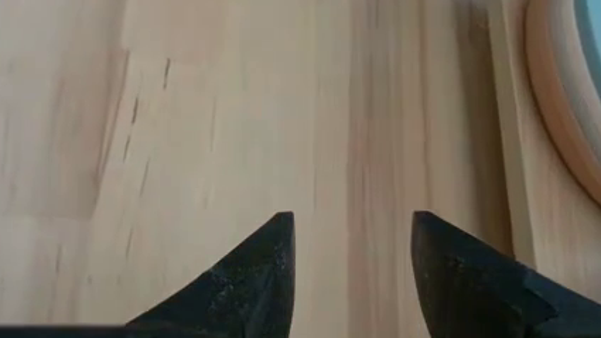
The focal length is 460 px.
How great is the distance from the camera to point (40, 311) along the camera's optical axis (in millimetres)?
158

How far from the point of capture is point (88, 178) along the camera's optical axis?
0.174 meters

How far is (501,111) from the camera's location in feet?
0.752

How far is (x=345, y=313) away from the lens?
0.676 feet

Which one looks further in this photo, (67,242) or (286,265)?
(67,242)

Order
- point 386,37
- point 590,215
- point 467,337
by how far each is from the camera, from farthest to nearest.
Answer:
point 386,37, point 590,215, point 467,337

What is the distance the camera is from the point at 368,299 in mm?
213

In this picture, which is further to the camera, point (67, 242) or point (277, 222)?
point (67, 242)

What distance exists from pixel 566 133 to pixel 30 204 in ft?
0.749

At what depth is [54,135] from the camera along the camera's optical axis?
0.172 meters

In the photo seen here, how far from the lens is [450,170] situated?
9.96 inches

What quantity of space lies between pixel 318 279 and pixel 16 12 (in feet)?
0.534

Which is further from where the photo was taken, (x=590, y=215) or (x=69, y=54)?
(x=590, y=215)

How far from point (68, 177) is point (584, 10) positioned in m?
0.227

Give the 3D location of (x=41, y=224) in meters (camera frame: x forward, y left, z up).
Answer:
(0.164, 0.091, -0.019)

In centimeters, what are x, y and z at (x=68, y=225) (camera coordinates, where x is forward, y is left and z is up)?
(16.8, 8.3, -2.0)

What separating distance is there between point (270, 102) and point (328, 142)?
3.4 cm

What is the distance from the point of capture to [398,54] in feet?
0.839

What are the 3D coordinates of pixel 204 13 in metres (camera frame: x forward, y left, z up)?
(0.210, 0.044, 0.072)

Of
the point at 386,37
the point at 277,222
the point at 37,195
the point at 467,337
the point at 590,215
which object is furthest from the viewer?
the point at 386,37

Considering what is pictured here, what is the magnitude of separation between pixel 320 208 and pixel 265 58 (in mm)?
76

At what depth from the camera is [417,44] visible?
26.5 centimetres

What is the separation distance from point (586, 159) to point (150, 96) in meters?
0.198
